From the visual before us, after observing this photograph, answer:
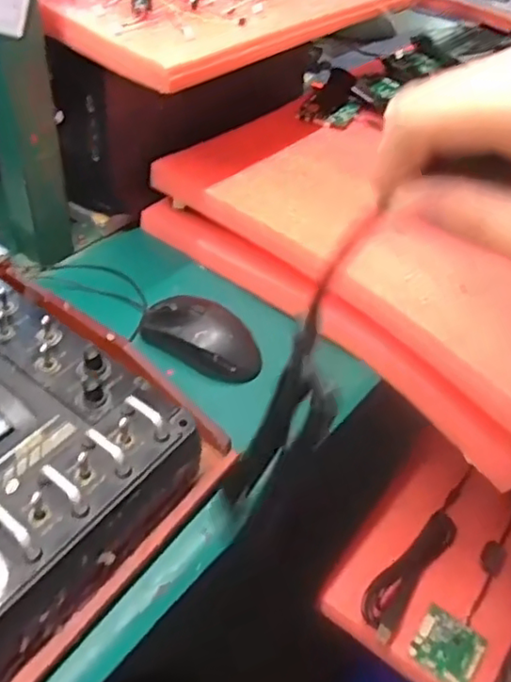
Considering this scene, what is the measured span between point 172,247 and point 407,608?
421mm

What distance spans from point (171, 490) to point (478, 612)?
386mm

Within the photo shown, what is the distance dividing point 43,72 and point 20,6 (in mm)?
56

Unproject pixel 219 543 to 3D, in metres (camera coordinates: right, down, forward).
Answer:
(-0.024, 0.131, 0.422)

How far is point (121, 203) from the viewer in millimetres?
629

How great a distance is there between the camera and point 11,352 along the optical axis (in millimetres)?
431

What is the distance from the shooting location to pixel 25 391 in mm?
408

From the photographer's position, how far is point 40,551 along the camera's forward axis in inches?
13.17

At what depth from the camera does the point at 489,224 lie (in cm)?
19.1

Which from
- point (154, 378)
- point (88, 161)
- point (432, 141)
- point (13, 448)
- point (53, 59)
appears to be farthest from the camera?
point (88, 161)

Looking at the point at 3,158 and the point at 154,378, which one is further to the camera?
the point at 3,158

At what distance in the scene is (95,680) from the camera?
0.37 m

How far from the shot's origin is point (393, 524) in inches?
27.47

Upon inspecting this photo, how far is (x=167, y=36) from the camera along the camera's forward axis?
0.48 meters

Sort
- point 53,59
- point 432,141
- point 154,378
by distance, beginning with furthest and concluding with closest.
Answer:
point 53,59 > point 154,378 > point 432,141

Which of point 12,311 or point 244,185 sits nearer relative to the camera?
point 12,311

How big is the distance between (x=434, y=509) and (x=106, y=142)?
506 millimetres

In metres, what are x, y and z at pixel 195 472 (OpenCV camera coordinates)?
(-0.041, 0.087, 0.428)

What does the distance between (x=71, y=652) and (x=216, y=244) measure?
363 mm

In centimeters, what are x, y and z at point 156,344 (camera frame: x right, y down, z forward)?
(-8.5, 0.2, 53.6)

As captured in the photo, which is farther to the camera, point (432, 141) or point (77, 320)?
point (77, 320)

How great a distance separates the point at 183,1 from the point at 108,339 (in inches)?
12.00

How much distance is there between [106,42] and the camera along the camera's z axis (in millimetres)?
466
